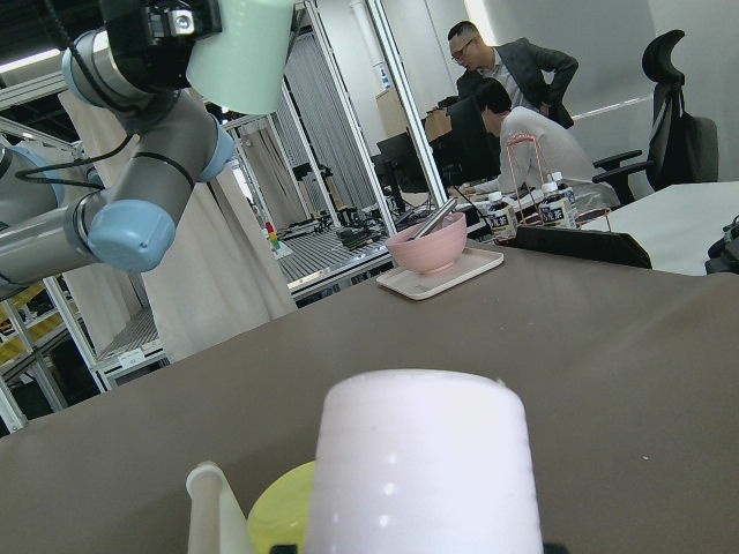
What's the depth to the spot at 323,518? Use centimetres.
Somewhere near 11.6 centimetres.
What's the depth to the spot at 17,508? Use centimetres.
Somewhere near 81.2 centimetres.
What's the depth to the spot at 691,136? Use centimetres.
Somewhere near 219.2 centimetres.
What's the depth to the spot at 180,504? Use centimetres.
Somewhere near 63.6 centimetres.
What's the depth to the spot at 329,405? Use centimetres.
Somewhere near 13.4 centimetres.
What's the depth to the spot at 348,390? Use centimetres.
Somewhere near 13.0 centimetres.
